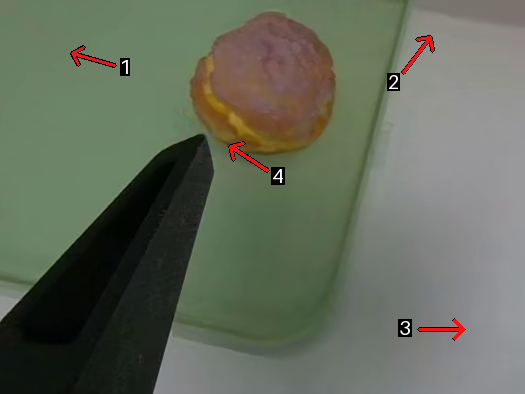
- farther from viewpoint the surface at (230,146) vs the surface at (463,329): the surface at (230,146)
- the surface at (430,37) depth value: 37.5 centimetres
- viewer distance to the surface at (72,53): 41.9 centimetres
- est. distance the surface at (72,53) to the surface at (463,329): 29.2 centimetres
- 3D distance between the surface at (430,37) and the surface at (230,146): 14.0 centimetres
